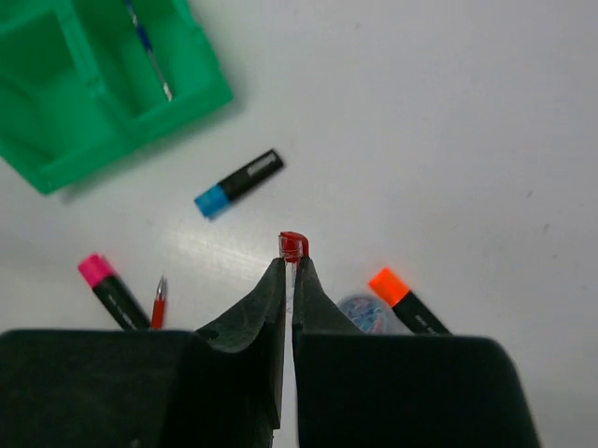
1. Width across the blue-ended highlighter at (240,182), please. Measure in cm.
around 2.7 centimetres
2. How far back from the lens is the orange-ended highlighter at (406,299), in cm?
around 34.3 centimetres
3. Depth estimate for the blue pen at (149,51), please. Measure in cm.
around 43.1 centimetres
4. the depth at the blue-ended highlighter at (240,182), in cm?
around 39.5 centimetres
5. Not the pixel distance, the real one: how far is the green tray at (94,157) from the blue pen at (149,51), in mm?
around 143 millimetres
